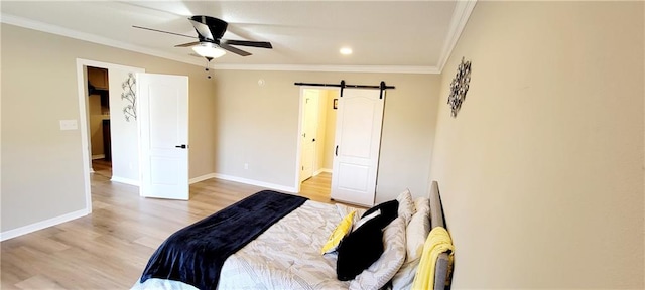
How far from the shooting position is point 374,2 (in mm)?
1925

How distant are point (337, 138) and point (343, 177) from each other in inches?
27.6

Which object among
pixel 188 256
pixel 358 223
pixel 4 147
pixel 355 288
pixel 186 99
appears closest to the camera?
pixel 355 288

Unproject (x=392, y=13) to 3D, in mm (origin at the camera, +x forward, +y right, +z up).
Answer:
(2102, 526, 988)

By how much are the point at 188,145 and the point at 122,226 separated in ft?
5.25

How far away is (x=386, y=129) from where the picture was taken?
4543 millimetres

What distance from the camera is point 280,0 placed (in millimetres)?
1960

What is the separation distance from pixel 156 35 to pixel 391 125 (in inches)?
135

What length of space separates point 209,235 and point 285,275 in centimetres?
77

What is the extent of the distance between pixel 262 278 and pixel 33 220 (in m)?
3.21

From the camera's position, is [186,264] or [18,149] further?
[18,149]

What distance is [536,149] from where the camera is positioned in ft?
2.26

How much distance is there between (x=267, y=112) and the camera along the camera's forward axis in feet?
17.2

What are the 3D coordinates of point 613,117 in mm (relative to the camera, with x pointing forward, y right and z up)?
(441, 458, 44)

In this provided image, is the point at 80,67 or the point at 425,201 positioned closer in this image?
the point at 425,201

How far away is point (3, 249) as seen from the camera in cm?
278

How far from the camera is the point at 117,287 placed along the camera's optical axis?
2.34 metres

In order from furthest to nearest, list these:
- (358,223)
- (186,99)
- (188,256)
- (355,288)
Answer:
1. (186,99)
2. (358,223)
3. (188,256)
4. (355,288)

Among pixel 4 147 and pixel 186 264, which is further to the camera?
pixel 4 147

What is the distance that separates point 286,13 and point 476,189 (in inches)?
73.0

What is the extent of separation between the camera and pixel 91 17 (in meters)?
2.71

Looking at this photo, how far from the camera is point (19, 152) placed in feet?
9.84

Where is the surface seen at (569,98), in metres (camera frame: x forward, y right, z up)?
(0.57, 0.50, 0.10)
